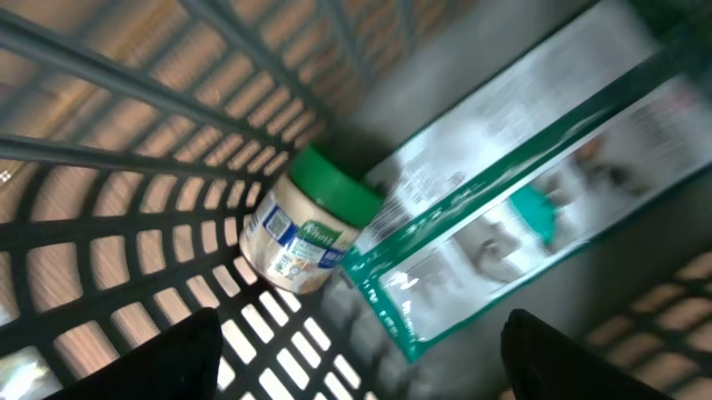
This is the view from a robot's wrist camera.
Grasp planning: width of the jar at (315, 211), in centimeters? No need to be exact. 8 centimeters.
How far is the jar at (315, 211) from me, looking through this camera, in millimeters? 214 millimeters.
